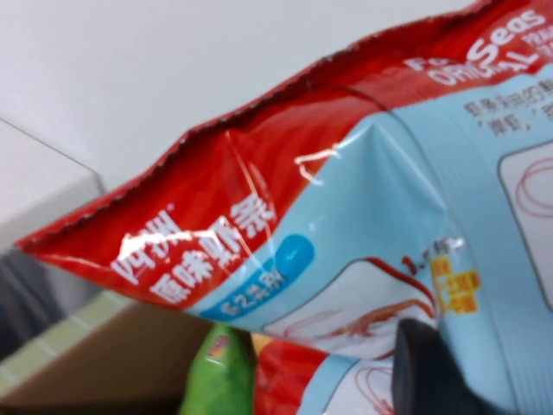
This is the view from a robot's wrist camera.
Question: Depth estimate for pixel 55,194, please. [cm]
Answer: It's roughly 61.3 cm from the lens.

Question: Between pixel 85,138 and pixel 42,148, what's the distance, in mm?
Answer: approx 119 mm

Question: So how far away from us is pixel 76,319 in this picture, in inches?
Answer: Its depth is about 21.9 in.

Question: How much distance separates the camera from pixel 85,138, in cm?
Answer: Maybe 59.0 cm.

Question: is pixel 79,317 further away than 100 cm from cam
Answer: no

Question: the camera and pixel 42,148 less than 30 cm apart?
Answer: no

